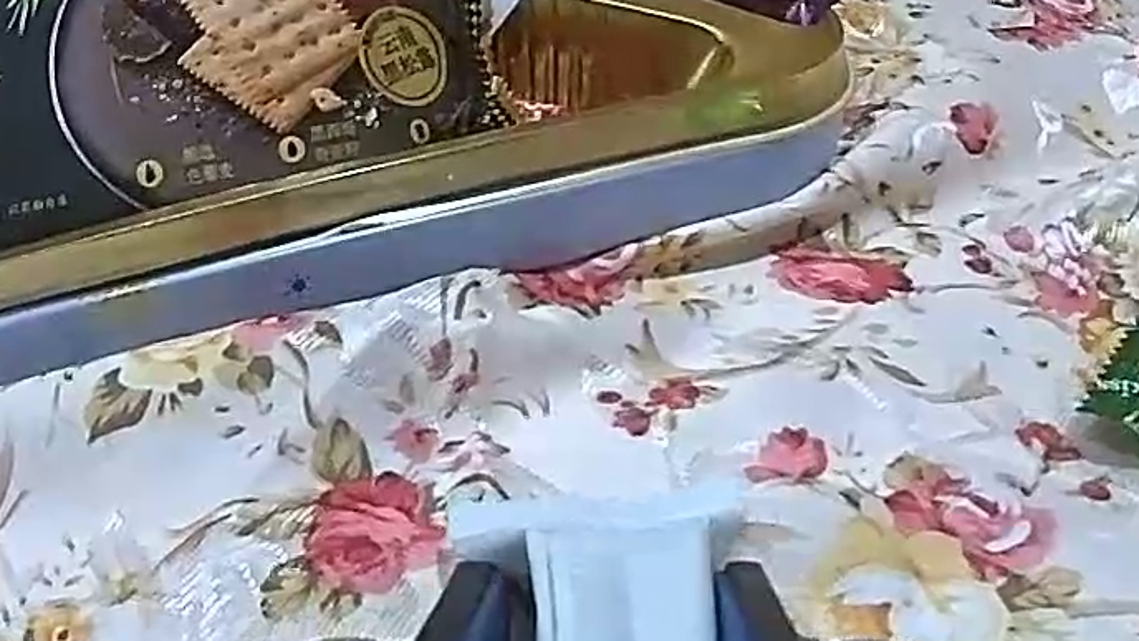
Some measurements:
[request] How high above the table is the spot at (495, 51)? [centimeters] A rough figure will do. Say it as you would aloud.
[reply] Three centimetres
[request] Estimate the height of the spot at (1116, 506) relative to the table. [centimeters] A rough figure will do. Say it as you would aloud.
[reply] Zero centimetres
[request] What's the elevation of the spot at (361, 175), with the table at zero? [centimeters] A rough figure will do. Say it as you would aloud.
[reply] Three centimetres
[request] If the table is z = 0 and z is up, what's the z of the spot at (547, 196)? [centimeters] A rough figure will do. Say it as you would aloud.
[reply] Two centimetres
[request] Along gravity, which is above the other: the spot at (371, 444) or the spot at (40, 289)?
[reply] The spot at (40, 289)
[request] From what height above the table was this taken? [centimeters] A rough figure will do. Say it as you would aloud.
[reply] Fourteen centimetres
